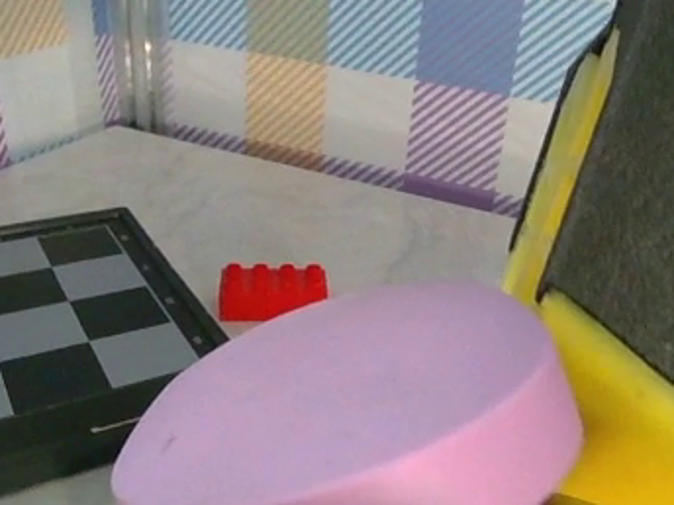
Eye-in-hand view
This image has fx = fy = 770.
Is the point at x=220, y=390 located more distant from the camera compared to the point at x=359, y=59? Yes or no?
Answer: No.
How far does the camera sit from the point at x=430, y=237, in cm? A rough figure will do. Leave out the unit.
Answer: 58
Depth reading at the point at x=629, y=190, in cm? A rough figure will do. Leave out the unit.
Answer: 8
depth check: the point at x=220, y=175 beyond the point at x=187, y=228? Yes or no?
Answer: Yes.
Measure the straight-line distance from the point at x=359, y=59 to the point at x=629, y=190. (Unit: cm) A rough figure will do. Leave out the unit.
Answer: 66
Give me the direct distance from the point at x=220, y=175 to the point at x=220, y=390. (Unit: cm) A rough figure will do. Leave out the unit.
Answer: 60
